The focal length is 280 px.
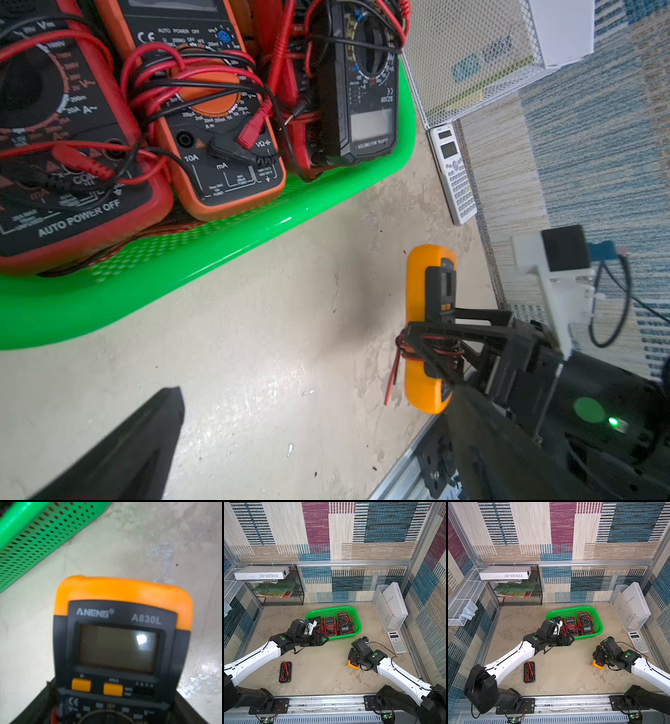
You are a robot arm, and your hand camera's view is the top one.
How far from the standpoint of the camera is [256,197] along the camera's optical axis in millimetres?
188

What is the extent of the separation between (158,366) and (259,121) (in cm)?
18.6

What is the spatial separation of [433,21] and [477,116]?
8.99 inches

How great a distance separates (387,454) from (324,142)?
353mm

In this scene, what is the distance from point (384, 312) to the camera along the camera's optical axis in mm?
380

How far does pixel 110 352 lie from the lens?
0.624ft

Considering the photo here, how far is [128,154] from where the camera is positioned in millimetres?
136

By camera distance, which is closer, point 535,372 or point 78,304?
point 78,304

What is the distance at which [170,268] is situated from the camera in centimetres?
13.8

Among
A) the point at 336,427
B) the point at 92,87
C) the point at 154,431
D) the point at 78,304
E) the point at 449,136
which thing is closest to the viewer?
the point at 154,431

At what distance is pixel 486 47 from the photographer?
39.6 cm

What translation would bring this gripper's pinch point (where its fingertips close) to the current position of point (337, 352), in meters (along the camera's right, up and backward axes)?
(0.008, -0.060, -0.225)

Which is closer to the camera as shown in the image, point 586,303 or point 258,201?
point 258,201

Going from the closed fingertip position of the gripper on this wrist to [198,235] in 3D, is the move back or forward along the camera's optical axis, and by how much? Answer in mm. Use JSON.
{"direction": "forward", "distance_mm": 72}

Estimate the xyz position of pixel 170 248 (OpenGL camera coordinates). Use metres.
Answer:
(-0.093, 0.001, -0.153)

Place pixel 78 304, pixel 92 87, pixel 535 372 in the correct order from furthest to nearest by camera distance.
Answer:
1. pixel 535 372
2. pixel 92 87
3. pixel 78 304

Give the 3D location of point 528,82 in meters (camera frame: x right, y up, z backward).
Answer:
(0.285, 0.234, -0.428)

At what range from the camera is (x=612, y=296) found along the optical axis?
20.42 inches

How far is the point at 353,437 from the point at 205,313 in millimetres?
216

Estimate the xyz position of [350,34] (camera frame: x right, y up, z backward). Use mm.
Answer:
(9, 129, -176)

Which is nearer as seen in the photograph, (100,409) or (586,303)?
(100,409)

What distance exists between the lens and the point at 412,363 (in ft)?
0.924

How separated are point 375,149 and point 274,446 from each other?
262 mm

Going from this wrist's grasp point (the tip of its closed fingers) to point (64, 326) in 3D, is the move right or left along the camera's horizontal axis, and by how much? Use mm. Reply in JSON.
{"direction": "left", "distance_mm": 106}

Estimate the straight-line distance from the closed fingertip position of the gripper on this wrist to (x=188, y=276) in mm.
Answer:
91

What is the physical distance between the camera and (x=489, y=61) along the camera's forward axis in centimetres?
40.1

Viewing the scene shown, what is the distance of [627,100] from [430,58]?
0.296m
